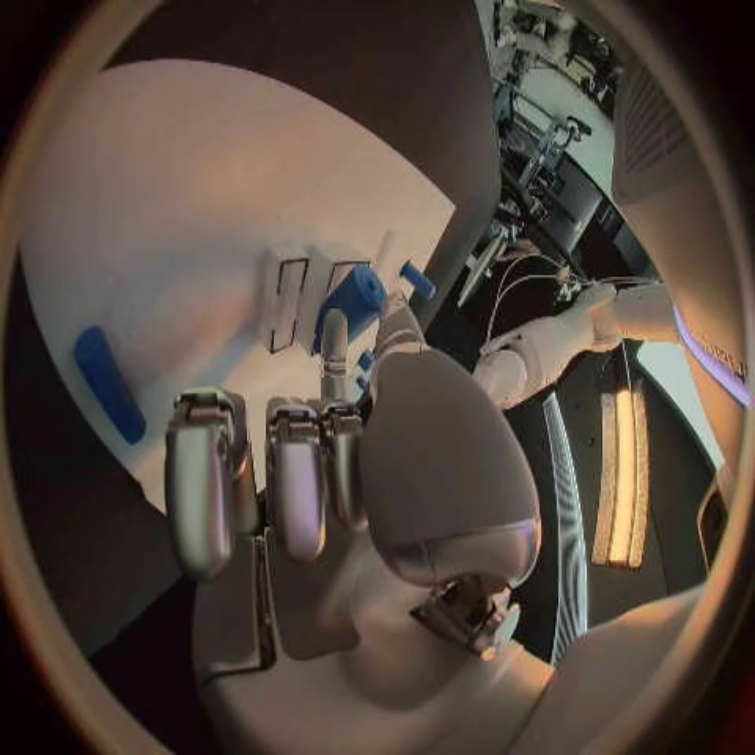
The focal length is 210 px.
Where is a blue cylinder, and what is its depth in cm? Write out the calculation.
Location: (360, 298)
Edge pixels: (327, 297), (363, 328)
Span in the image = sqrt((363 - 327)^2 + (328 - 297)^2) = 48 px
Physical span: about 2.8 cm
Depth = focal length * physical span / span in the image = 210 * 2.8 / 48 = 12.2 cm
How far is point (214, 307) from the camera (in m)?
0.089
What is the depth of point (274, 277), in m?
0.101
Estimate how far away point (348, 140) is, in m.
0.087
